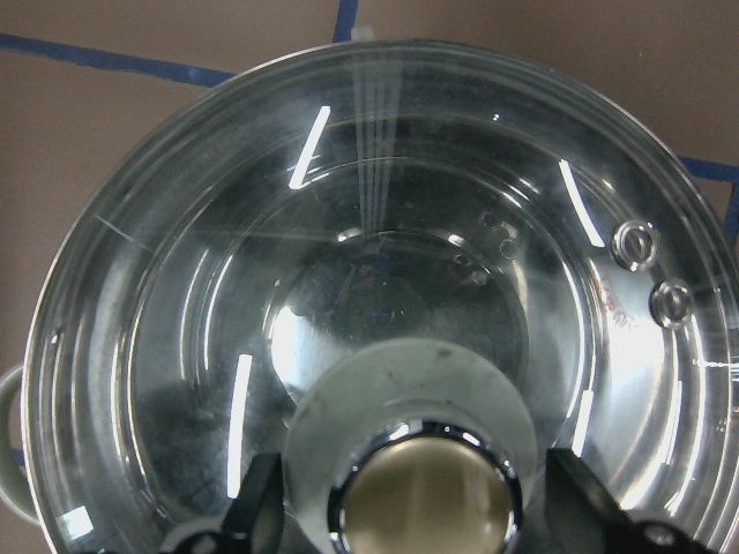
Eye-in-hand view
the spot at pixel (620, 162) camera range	18 cm
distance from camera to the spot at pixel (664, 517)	20 cm
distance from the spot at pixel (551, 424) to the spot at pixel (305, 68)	20 cm
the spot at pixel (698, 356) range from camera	19 cm
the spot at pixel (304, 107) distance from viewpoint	18 cm
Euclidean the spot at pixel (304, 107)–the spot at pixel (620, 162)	11 cm
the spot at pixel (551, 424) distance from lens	27 cm
